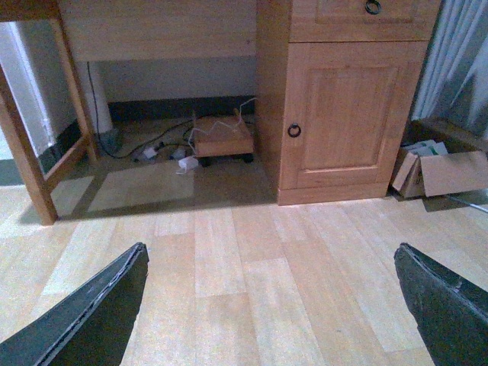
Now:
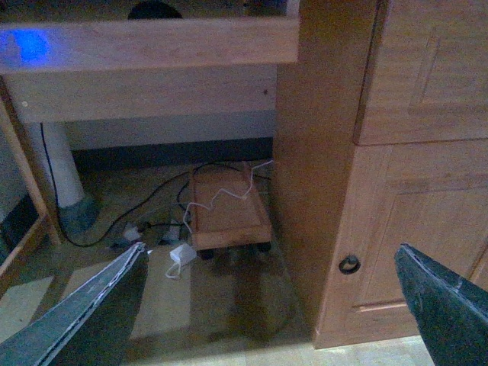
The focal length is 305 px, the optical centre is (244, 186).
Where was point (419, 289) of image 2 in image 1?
on the gripper
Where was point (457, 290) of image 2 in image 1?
on the gripper
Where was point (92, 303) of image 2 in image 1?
on the gripper
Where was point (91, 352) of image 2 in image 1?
on the gripper
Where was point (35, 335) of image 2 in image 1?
on the gripper
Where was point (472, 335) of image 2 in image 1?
on the gripper
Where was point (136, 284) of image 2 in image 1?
on the gripper
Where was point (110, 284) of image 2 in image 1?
on the gripper
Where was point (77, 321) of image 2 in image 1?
on the gripper
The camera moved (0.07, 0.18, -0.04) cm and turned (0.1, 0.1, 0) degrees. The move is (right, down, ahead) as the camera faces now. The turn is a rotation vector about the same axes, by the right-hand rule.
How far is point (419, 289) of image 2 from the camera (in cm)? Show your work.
Same point in image 1: it moves with the camera, so can't triangulate
Depth by eye: about 8.8 cm
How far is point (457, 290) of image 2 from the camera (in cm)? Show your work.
Same point in image 1: it moves with the camera, so can't triangulate
Depth by eye: about 7.6 cm
